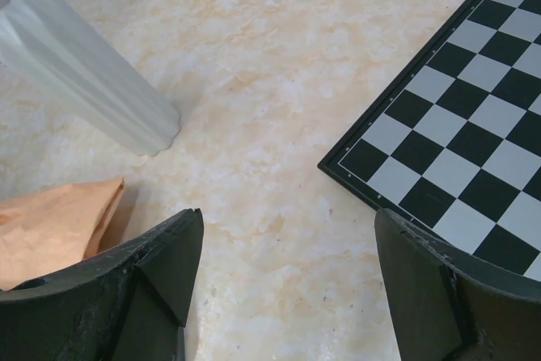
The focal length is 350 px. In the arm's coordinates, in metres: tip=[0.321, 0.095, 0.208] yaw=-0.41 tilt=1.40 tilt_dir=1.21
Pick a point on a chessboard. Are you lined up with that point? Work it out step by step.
Chessboard: at (488, 148)
Going straight down, the gripper lands at: (351, 296)
Gap right in the picture: about 0.136 m
Gap up in the picture: about 0.113 m
Picture right, in the arm's axes = (cos(yaw), sin(yaw)) = (cos(-0.41), sin(-0.41)) = (0.917, -0.399)
Picture up, in the arm's axes = (-sin(yaw), cos(yaw)) = (0.399, 0.917)
Move = gap right * picture right + gap up * picture up = 0.136 * (0.917, -0.399) + 0.113 * (0.399, 0.917) = (0.170, 0.049) m
Target = tip + move = (0.321, 0.095) + (0.170, 0.049) = (0.491, 0.144) m
Distance to move = sqrt(0.170^2 + 0.049^2) = 0.177 m
Lined up (within 0.02 m)? 0.177 >= 0.02, so no
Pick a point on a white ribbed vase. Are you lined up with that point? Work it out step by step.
White ribbed vase: at (29, 28)
Going straight down, the gripper lands at: (351, 296)
Gap right in the picture: about -0.222 m
Gap up in the picture: about 0.188 m
Picture right, in the arm's axes = (cos(yaw), sin(yaw)) = (cos(-0.41), sin(-0.41)) = (0.917, -0.399)
Picture up, in the arm's axes = (-sin(yaw), cos(yaw)) = (0.399, 0.917)
Move = gap right * picture right + gap up * picture up = -0.222 * (0.917, -0.399) + 0.188 * (0.399, 0.917) = (-0.129, 0.261) m
Target = tip + move = (0.321, 0.095) + (-0.129, 0.261) = (0.192, 0.356) m
Distance to move = sqrt((-0.129)^2 + 0.261^2) = 0.291 m
Lined up (within 0.02 m)? 0.291 >= 0.02, so no
